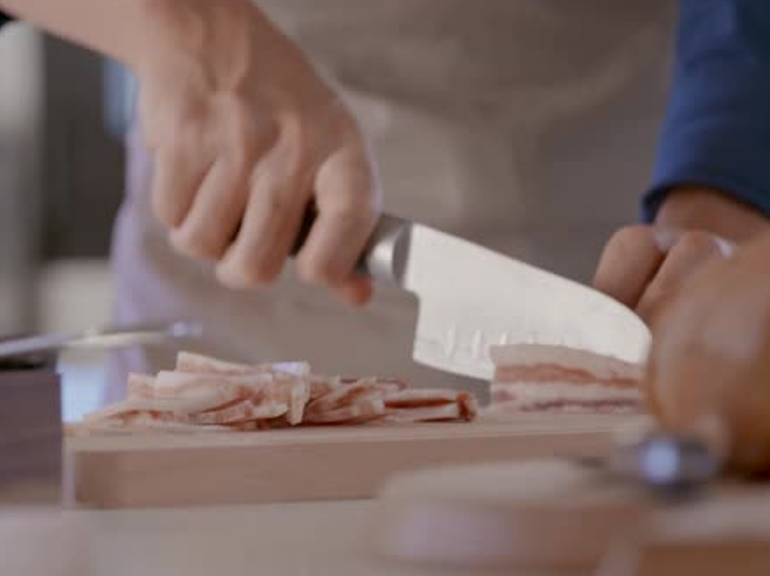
Operator: The sliced bacon at [268, 401] is how far from the camera?
Robot: 96.6 cm
Operator: How far from the camera would you say the light wood grain board at [308, 457] is?
Robot: 90.5 cm
Operator: How far is the raw bacon slab at [561, 381] from where the picture was taken?
Robot: 102.6 cm
Operator: What's the range from the camera to the chef's knife?
Robot: 110.6 cm
